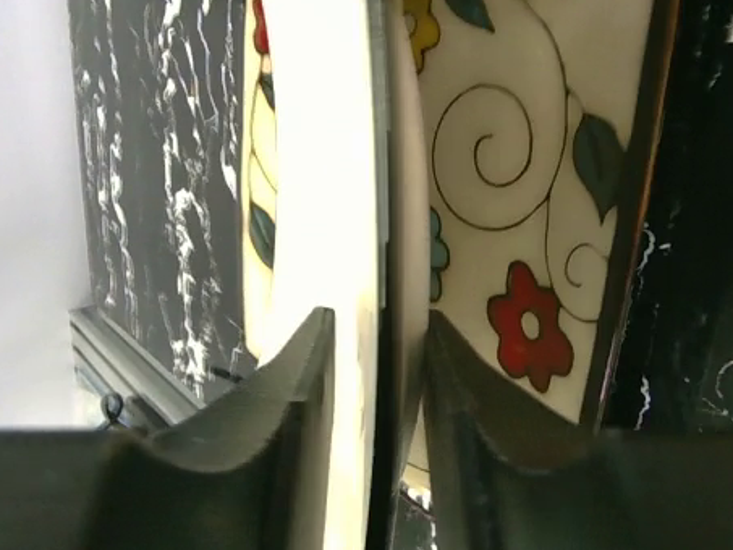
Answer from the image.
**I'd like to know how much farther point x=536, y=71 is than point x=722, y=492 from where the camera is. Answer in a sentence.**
The extra depth of point x=536, y=71 over point x=722, y=492 is 14.7 cm.

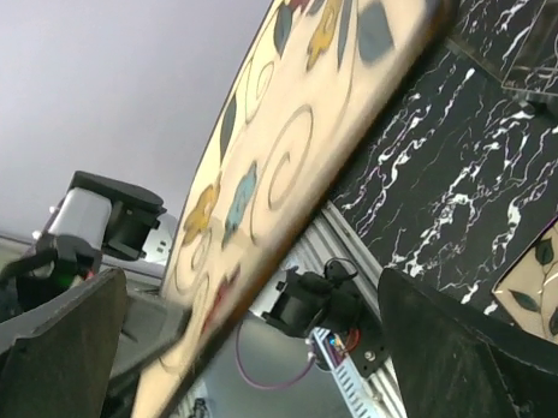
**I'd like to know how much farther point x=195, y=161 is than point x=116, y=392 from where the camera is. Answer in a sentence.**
The extra depth of point x=195, y=161 over point x=116, y=392 is 63.1 cm.

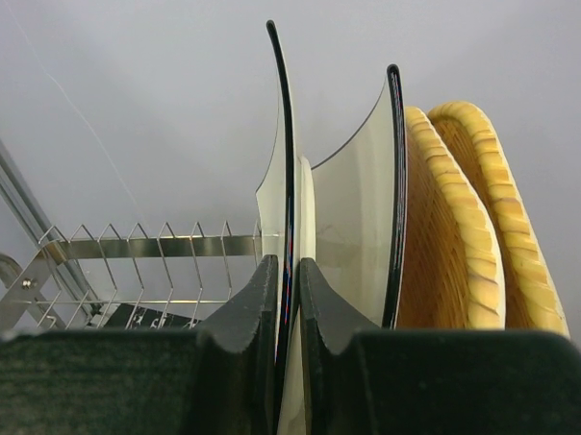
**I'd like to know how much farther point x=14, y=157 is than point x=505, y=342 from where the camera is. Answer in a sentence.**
The extra depth of point x=14, y=157 over point x=505, y=342 is 55.0 cm.

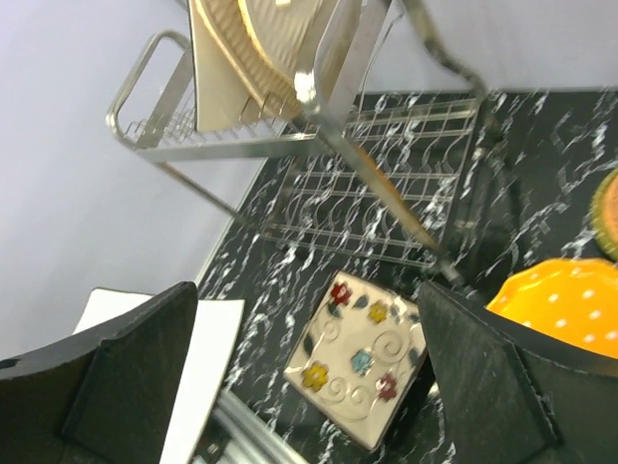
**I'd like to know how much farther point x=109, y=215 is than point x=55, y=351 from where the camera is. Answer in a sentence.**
The extra depth of point x=109, y=215 over point x=55, y=351 is 77.4 cm.

